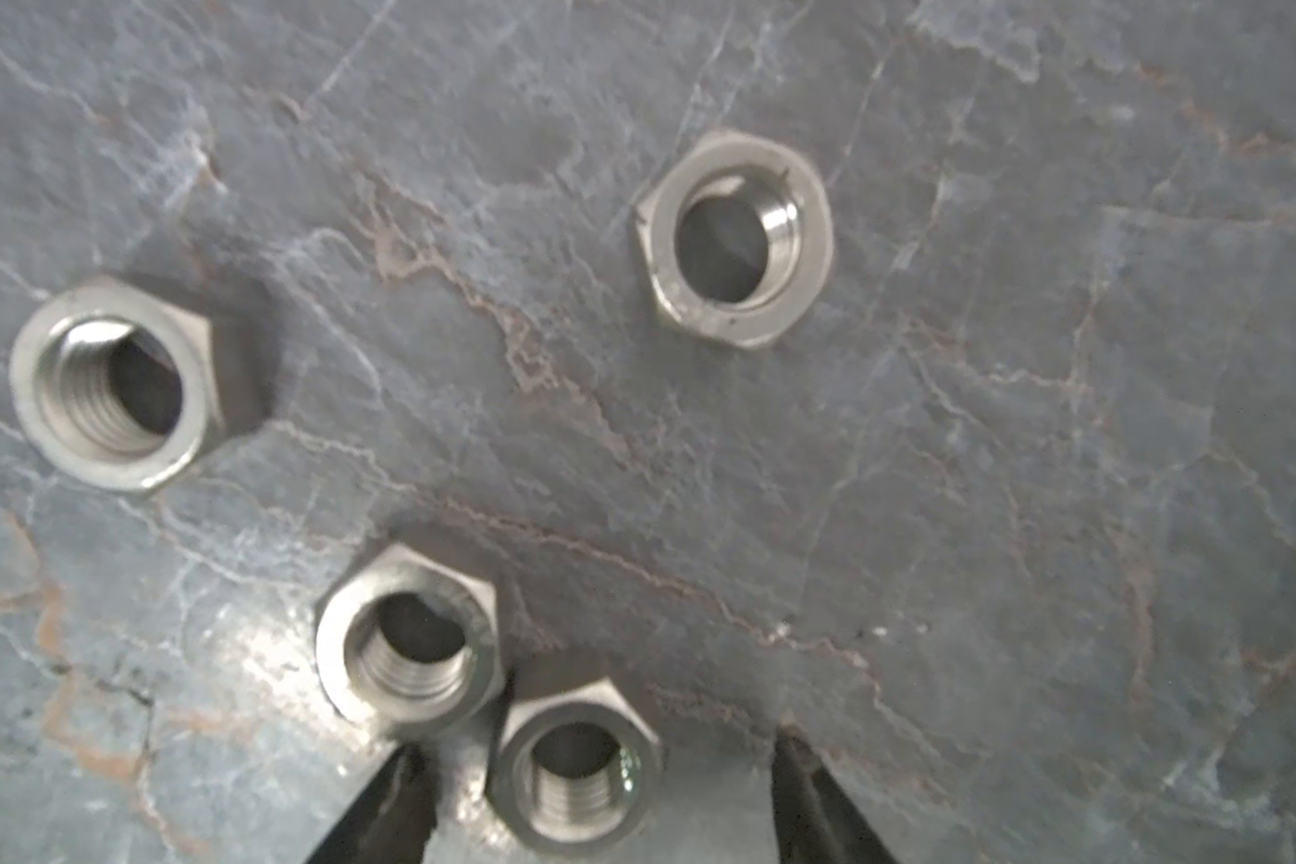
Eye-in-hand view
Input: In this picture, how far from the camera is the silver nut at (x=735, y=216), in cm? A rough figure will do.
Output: about 9 cm
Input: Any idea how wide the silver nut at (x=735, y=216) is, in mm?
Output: about 25 mm
